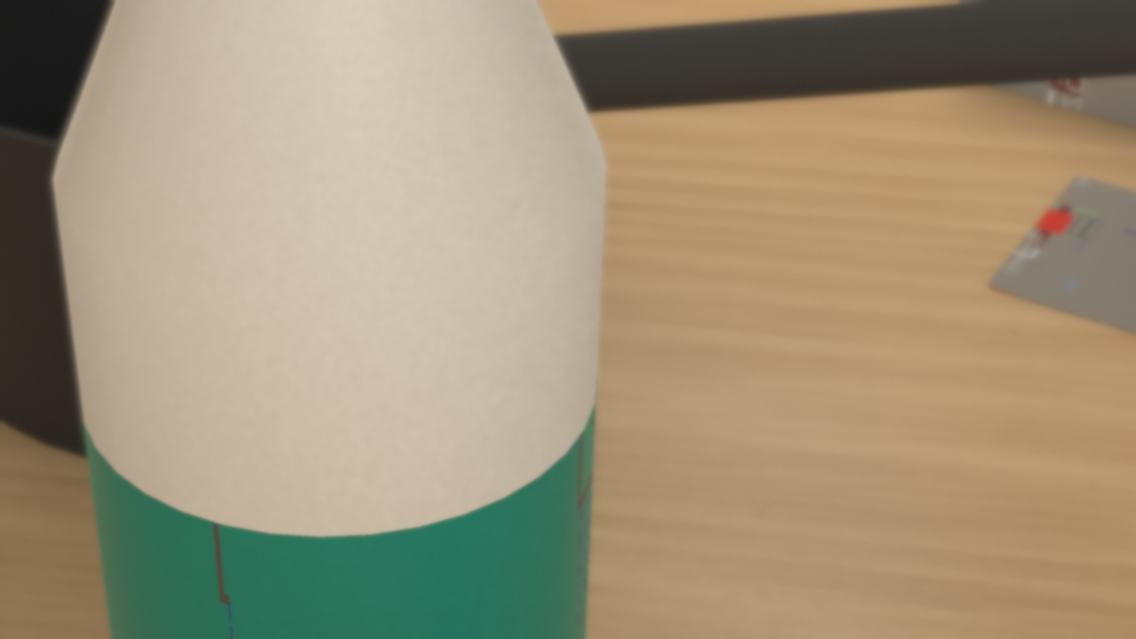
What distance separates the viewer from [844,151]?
0.680 m

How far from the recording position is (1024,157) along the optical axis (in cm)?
68.0

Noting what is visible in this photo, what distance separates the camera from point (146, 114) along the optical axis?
24.5 cm

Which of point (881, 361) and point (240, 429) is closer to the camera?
point (240, 429)

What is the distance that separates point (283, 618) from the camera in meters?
0.269

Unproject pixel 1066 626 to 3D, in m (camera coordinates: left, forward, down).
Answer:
(-0.121, 0.476, 0.074)

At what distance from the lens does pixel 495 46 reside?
0.248m

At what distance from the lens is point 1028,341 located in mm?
582

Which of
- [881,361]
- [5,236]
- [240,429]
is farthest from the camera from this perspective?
[881,361]

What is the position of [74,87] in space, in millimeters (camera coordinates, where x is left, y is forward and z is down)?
(153, 611, -72)

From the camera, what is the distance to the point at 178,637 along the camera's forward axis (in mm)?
279

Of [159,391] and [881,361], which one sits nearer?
[159,391]

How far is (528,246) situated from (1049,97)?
501 mm

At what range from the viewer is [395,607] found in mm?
269

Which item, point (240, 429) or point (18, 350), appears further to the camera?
point (18, 350)

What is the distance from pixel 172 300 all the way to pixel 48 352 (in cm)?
27.3

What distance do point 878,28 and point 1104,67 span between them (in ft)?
0.186

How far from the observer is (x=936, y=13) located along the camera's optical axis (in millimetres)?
498

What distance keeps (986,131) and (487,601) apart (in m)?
0.461

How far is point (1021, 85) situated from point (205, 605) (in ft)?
1.677

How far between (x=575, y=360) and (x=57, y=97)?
0.379 m

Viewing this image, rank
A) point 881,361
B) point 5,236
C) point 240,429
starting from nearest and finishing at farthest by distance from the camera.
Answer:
1. point 240,429
2. point 5,236
3. point 881,361

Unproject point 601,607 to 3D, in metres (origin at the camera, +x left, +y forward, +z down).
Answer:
(-0.008, 0.477, 0.070)
